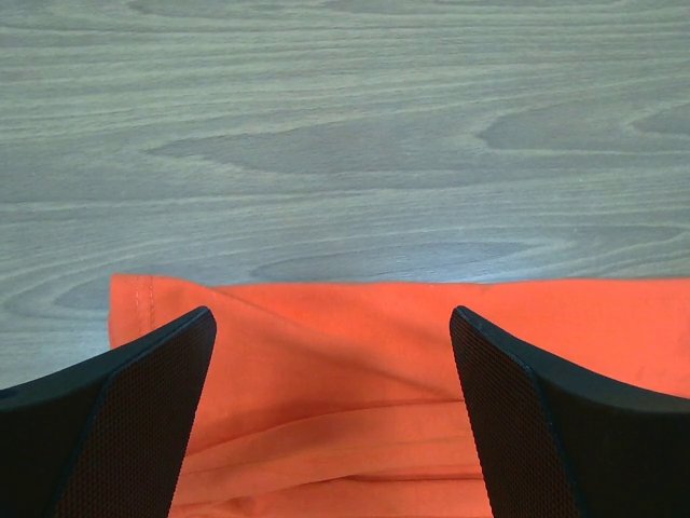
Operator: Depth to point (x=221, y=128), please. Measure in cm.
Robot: 24
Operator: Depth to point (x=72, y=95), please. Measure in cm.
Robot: 23
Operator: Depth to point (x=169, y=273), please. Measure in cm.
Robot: 22
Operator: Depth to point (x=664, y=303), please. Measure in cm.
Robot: 24
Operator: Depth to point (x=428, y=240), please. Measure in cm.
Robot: 24
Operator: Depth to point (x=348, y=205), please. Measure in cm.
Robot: 23
